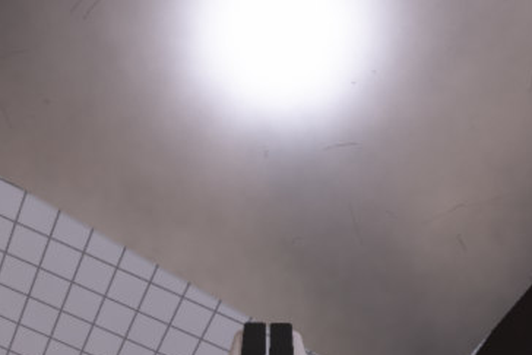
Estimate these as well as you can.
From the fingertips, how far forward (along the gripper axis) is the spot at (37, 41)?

~17.4 cm.

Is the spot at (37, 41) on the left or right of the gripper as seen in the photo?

Left.

